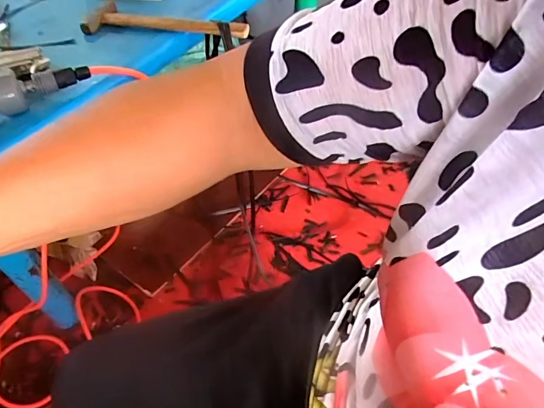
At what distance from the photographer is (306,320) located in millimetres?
390

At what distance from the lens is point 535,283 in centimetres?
17.6

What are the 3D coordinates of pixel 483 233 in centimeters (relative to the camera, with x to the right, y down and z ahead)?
(9.5, 1.4, 20.0)

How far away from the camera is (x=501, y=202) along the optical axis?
19.6 centimetres

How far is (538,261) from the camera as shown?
0.175m

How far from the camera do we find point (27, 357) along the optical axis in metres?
0.783

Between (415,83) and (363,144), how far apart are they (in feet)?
0.140

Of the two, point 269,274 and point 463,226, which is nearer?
point 463,226

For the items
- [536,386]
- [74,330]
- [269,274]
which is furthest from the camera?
[269,274]

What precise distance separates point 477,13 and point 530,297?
0.384 feet

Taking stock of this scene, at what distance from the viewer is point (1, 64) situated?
0.551 metres

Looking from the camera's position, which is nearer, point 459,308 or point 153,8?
point 459,308

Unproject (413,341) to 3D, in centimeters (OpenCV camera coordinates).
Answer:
(7.1, 7.1, 21.8)

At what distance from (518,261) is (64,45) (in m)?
0.688

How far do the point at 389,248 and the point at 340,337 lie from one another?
118 millimetres

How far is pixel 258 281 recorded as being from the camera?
912mm

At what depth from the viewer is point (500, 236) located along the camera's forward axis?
0.188m

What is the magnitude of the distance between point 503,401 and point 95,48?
675 mm

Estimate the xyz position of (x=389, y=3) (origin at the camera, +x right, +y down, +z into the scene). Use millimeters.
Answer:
(52, -91, 200)

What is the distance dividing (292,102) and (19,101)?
44.1 cm

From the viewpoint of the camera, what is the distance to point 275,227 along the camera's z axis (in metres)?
0.999

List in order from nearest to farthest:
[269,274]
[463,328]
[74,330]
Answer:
[463,328] < [74,330] < [269,274]
